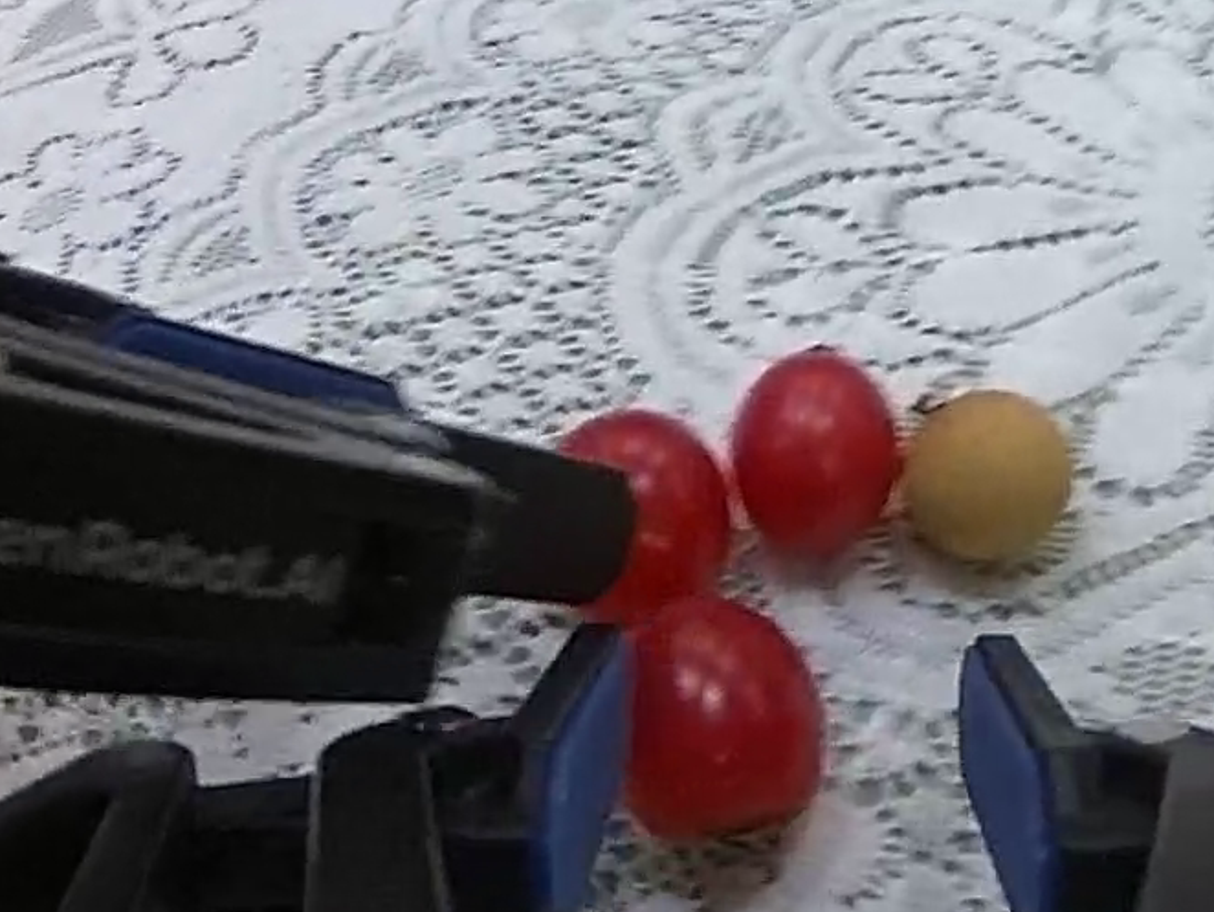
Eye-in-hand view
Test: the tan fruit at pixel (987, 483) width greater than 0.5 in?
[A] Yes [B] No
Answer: [A]
